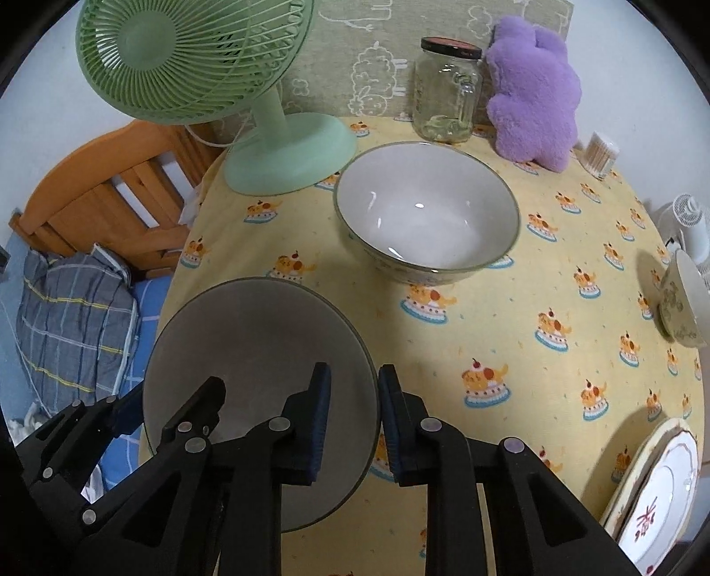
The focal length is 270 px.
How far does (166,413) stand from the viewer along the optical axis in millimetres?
116

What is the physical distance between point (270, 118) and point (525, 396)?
363 mm

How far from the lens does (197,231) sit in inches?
10.00

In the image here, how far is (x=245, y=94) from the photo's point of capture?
157 millimetres

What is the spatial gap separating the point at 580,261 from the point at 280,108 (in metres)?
0.366

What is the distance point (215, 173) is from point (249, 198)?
0.160m

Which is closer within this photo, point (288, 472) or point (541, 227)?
point (288, 472)

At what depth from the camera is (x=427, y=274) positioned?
0.143 m

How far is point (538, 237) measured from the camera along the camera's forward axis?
0.741 ft

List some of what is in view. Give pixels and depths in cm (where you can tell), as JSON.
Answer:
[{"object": "small patterned bowl", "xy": [684, 301]}, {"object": "yellow tablecloth", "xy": [510, 310], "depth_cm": 19.6}, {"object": "green desk fan", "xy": [284, 146], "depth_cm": 27.7}, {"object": "toothpick holder", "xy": [601, 153]}, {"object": "larger patterned bowl", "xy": [425, 208], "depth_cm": 20.8}, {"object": "small white fan", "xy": [690, 222]}]

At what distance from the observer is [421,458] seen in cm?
6.8

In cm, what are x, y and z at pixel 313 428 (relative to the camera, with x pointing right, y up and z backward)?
(-1.2, -3.9, -7.9)

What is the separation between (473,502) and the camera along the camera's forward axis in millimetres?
47

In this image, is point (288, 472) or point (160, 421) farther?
point (160, 421)

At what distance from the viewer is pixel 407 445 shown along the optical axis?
7.3 cm

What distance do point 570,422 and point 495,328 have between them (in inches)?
4.17

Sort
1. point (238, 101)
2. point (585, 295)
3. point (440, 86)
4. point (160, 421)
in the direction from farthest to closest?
point (440, 86) > point (585, 295) > point (238, 101) > point (160, 421)

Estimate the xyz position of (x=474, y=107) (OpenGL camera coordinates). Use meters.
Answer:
(0.146, 0.237, -0.242)
